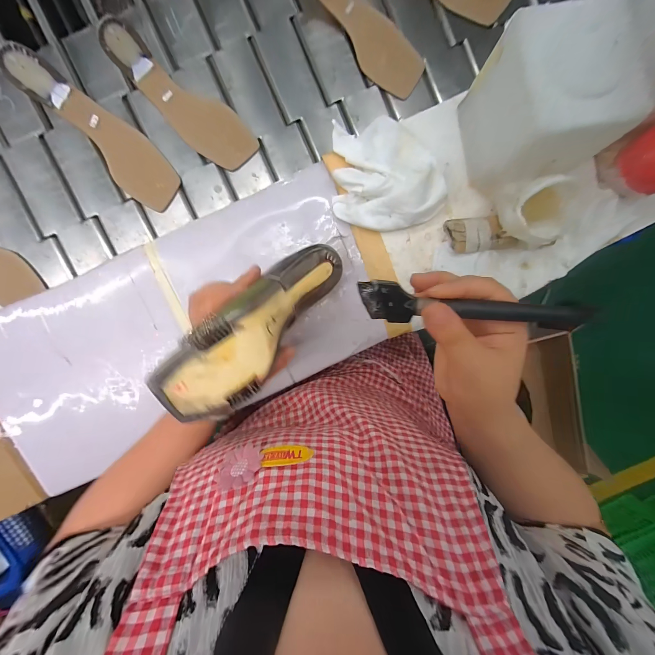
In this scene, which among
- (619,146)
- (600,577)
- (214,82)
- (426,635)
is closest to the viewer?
(426,635)

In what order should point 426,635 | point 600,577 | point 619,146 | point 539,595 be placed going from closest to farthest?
point 426,635 → point 539,595 → point 600,577 → point 619,146

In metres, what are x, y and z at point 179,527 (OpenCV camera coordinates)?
(-0.105, 0.141, 0.200)

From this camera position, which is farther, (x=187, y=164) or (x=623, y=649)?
(x=187, y=164)

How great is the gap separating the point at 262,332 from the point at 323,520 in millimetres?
143

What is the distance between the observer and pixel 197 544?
18.5cm

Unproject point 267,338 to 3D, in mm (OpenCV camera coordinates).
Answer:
(-52, 9, 245)

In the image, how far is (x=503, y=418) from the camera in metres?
0.239

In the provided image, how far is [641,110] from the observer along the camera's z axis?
0.245m

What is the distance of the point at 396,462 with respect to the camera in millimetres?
226

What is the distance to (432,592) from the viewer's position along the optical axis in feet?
0.536

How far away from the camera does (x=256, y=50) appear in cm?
39.7

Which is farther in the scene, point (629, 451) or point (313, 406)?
point (629, 451)

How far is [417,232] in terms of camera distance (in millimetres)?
365

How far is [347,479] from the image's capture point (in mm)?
211

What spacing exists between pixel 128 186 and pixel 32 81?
0.136m

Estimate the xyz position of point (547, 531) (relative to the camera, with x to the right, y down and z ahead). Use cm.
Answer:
(20.0, 18.5, 25.7)

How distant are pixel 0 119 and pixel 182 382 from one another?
1.625 feet

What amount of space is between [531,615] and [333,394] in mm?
208

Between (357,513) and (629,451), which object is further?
(629,451)

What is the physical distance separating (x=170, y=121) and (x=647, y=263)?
3.661 ft

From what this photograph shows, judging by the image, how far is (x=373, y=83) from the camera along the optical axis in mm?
401

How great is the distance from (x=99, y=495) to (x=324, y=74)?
0.583m
